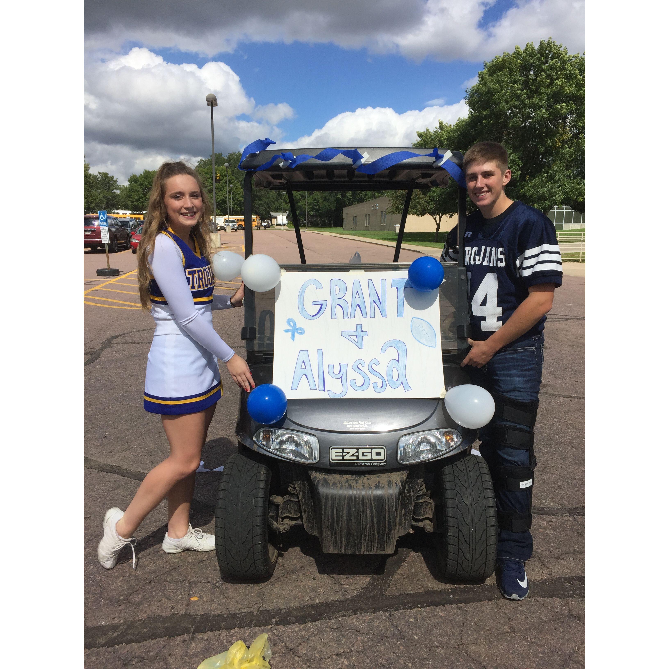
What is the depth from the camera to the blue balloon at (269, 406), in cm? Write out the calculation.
Edges: (267, 383), (267, 424)
Physical size parallel to the image plane ≈ 16.9 cm
Size in pixels = 424 - 383 = 41 px
Focal length ≈ 510 px
Depth = focal length * physical size / size in pixels = 510 * 16.9 / 41 = 210.2 cm
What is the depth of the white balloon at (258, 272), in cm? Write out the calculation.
Edges: (240, 272), (280, 272)
Physical size parallel to the image plane ≈ 18.5 cm
Size in pixels = 280 - 240 = 40 px
Depth = focal length * physical size / size in pixels = 510 * 18.5 / 40 = 235.9 cm
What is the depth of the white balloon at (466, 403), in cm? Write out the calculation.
Edges: (444, 404), (495, 404)
Physical size parallel to the image plane ≈ 20.9 cm
Size in pixels = 495 - 444 = 51 px
Depth = focal length * physical size / size in pixels = 510 * 20.9 / 51 = 209.0 cm
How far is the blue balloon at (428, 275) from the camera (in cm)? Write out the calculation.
Edges: (407, 273), (444, 273)
Physical size parallel to the image plane ≈ 16.5 cm
Size in pixels = 444 - 407 = 37 px
Depth = focal length * physical size / size in pixels = 510 * 16.5 / 37 = 227.4 cm
